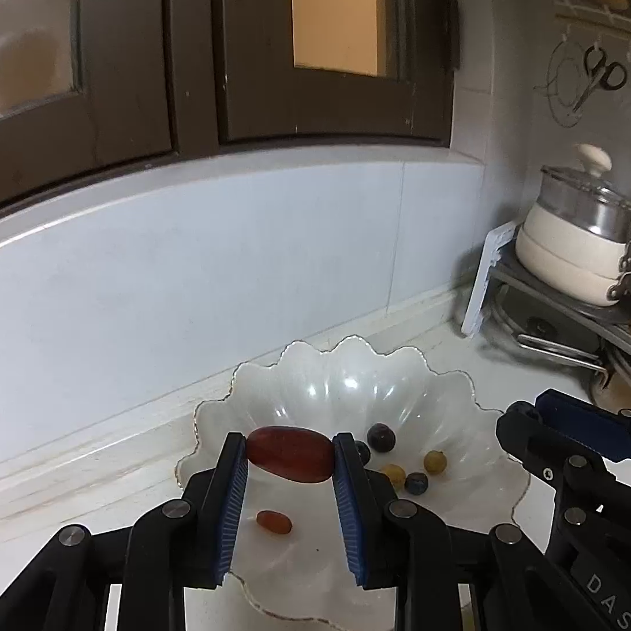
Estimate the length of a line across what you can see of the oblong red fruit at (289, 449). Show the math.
Physical span ≈ 1.8 cm
Edges: (287, 479), (292, 427)
Span in pixels = √((292 − 287)² + (479 − 427)²) = 52 px
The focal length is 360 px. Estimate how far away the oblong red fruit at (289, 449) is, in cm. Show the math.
Depth = focal length × physical span / span in pixels = 360 × 1.8 / 52 = 12.5 cm
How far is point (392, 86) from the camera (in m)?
0.33
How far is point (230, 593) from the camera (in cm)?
23.6
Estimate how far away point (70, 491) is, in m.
0.29
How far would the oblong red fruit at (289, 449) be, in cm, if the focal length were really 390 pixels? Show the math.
Depth = focal length × physical span / span in pixels = 390 × 1.8 / 52 = 13.5 cm
